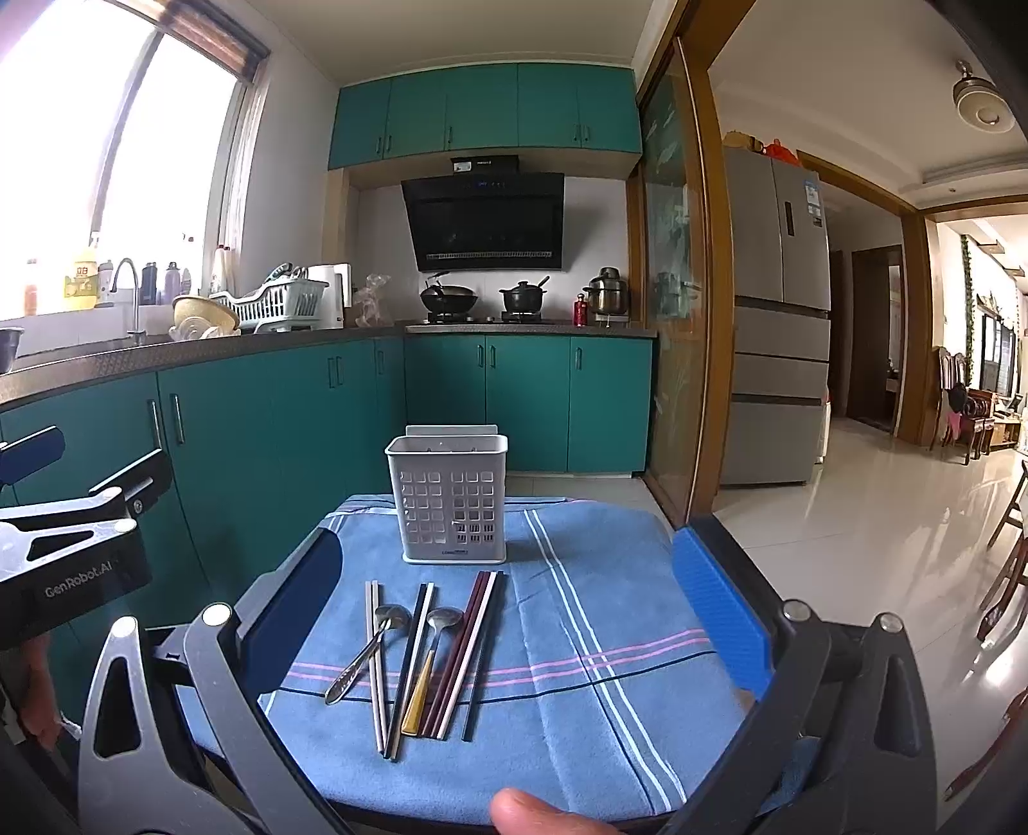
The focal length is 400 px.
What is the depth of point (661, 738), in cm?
22.2
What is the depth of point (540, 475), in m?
2.12
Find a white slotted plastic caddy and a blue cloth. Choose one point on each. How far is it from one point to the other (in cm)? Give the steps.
White slotted plastic caddy: pixel (448, 474), depth ≈ 46.4 cm
Blue cloth: pixel (611, 706), depth ≈ 26.5 cm
Offset in the image plane ≈ 24.1 cm
Depth offset = 46.4 - 26.5 = 19.9 cm
Total distance = √(offset in the image plane² + depth offset²) = √(24.1² + 19.9²) = 31.3 cm
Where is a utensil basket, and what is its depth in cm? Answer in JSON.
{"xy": [283, 302], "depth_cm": 108.0}
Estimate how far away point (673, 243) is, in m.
1.60
